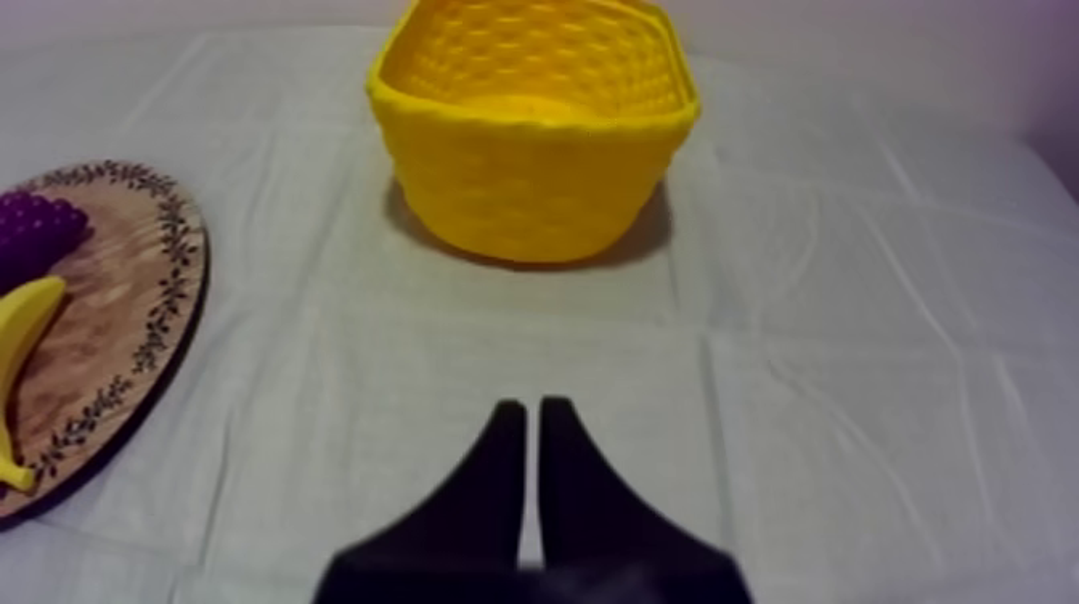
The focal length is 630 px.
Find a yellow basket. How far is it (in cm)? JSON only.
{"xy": [519, 164], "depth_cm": 29.8}
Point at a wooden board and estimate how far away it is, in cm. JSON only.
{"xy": [103, 362], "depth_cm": 27.6}
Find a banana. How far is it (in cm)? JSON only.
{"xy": [28, 304], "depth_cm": 26.9}
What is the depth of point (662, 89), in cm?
39.1
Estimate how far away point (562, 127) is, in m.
0.281
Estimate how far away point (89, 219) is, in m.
0.337
